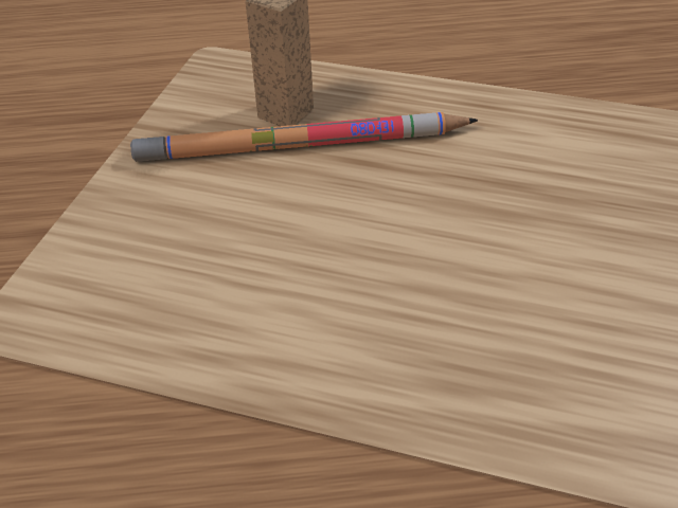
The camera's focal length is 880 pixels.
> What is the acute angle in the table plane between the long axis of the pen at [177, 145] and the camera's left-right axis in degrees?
6
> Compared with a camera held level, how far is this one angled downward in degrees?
43
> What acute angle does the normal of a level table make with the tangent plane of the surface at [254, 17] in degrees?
0
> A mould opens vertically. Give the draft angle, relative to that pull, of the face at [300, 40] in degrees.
0
